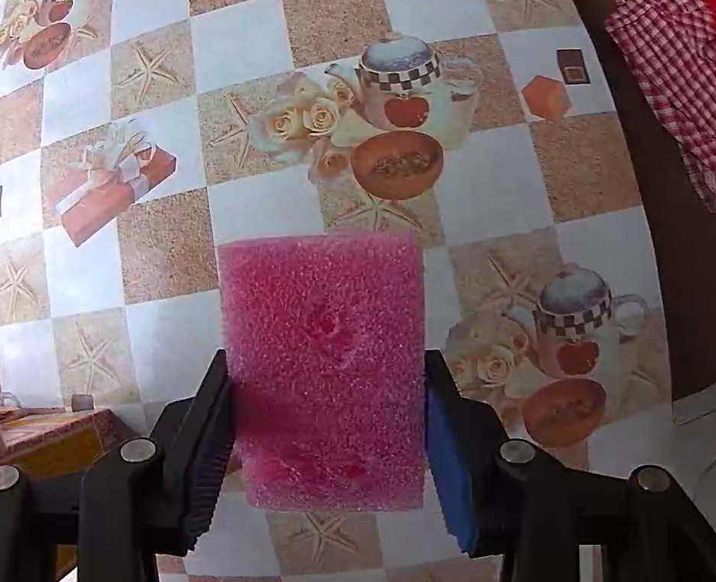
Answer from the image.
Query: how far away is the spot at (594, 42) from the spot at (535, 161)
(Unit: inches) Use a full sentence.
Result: The actual distance between the spot at (535, 161) and the spot at (594, 42) is close to 9 in.
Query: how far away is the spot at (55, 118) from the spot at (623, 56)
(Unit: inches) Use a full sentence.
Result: The actual distance between the spot at (623, 56) and the spot at (55, 118) is close to 20 in.
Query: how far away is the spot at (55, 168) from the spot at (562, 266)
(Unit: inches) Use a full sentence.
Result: The actual distance between the spot at (562, 266) and the spot at (55, 168) is close to 14 in.
